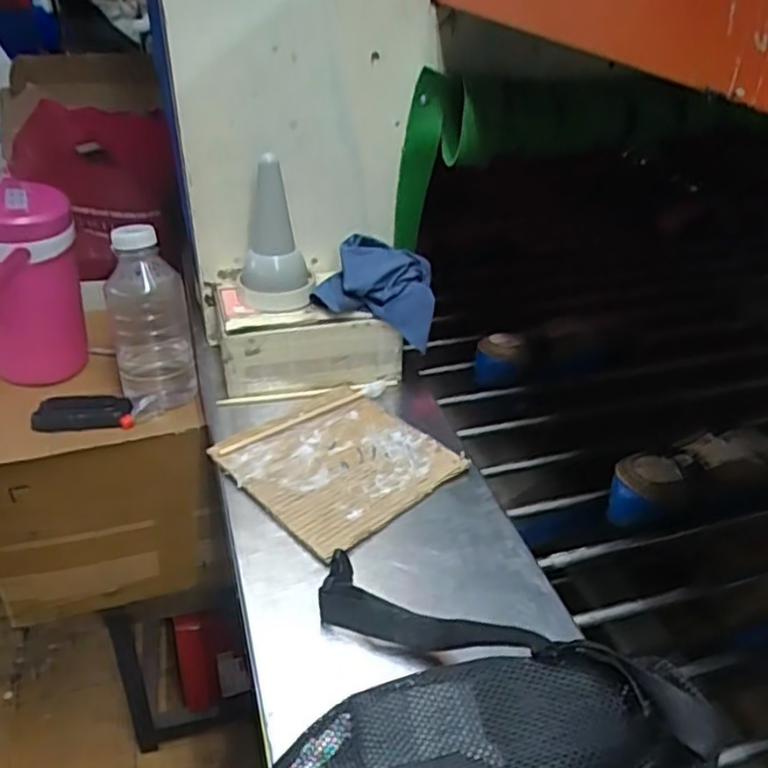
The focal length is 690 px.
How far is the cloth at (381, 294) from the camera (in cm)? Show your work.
Endpoints: (313, 290), (428, 341)
Real size ≈ 13.6 cm
Size in the image = √((428 - 313)² + (341 - 290)²) = 126 px
Distance = focal length × real size / size in the image = 690 × 13.6 / 126 = 74.5 cm
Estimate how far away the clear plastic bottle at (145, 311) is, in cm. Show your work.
Endpoints: (131, 224), (166, 411)
Real size ≈ 22.6 cm
Size in the image = √((166 - 131)² + (411 - 224)²) = 190 px
Distance = focal length × real size / size in the image = 690 × 22.6 / 190 = 82.1 cm
